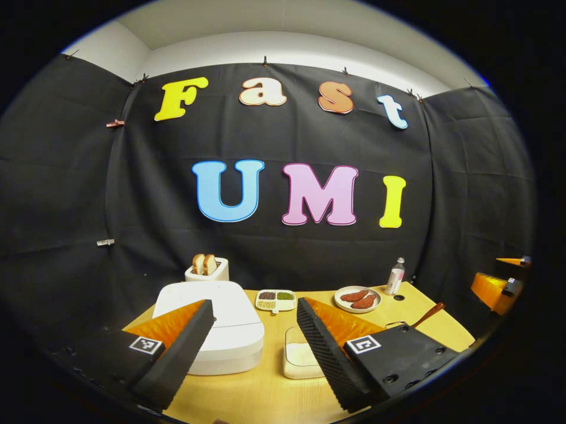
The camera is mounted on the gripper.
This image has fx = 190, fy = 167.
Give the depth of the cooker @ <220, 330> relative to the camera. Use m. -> About 0.277 m
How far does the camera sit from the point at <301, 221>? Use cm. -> About 82.5 cm
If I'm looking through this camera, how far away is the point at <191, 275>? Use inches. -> About 22.3 in
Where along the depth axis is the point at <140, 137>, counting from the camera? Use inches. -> About 28.4 in
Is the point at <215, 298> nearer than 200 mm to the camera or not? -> No
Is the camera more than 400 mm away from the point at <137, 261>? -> Yes
